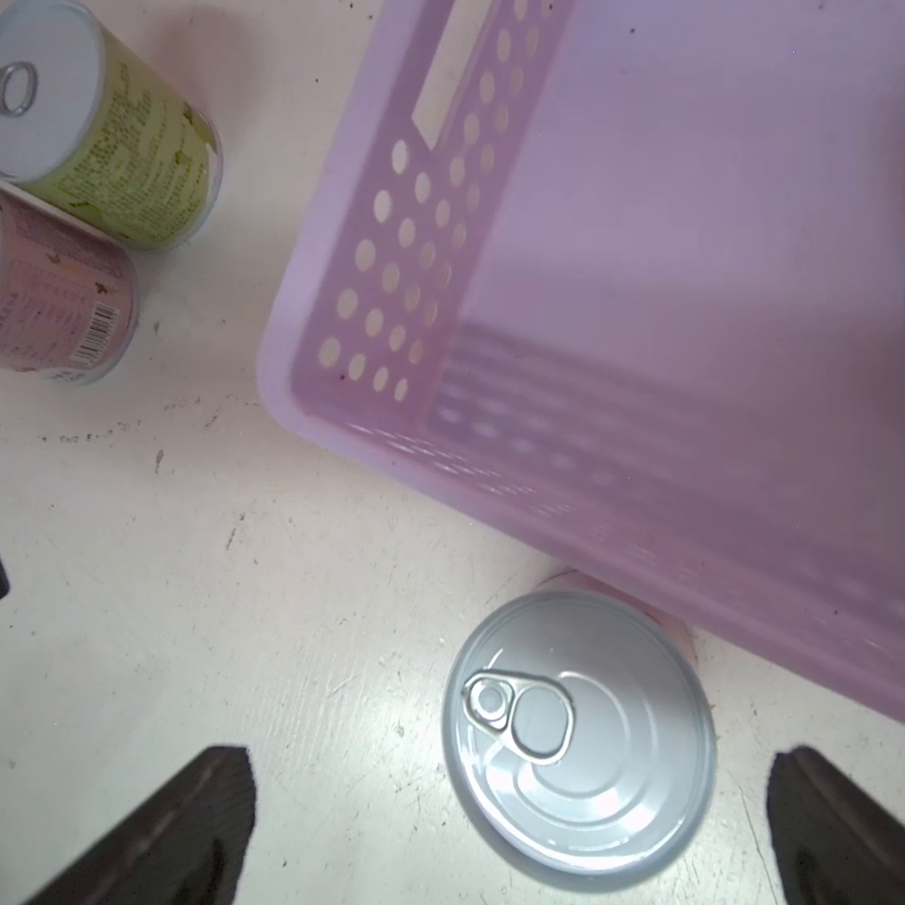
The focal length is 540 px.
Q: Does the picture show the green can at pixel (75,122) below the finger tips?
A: no
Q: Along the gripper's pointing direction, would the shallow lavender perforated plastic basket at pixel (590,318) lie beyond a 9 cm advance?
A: yes
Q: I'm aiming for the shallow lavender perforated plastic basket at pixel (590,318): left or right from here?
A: right
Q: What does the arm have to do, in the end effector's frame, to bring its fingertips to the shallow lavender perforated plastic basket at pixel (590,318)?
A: right by 2.7 cm / up by 4.3 cm / forward by 15.9 cm
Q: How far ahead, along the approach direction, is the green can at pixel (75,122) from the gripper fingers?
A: roughly 18.7 cm
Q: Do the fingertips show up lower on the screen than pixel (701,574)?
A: yes
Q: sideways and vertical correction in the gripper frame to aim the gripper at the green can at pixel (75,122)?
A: left by 18.0 cm / up by 11.0 cm
